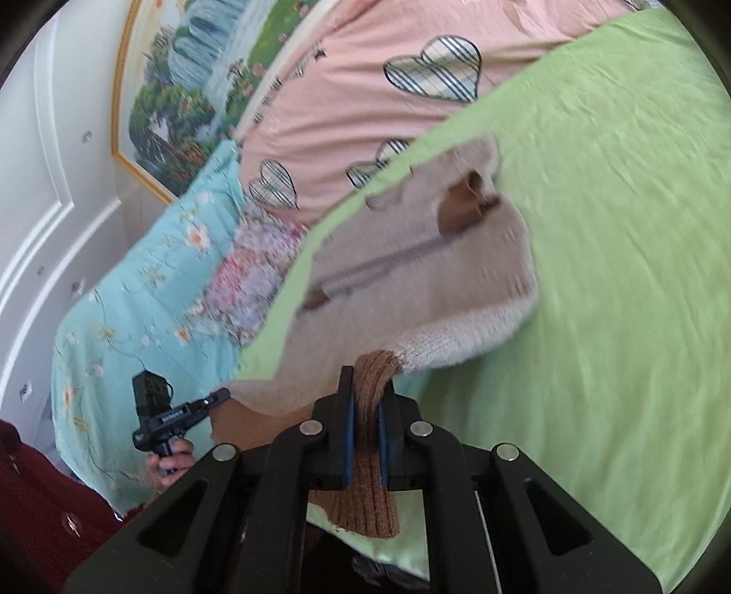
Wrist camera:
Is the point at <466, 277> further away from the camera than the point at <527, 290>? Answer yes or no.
Yes.
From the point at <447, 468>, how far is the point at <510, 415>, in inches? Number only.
4.3
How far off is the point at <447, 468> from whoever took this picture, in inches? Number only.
2.3
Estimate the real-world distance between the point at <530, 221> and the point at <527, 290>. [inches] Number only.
3.5
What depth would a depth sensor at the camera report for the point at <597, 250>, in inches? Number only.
5.8
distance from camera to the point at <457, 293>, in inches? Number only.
11.0
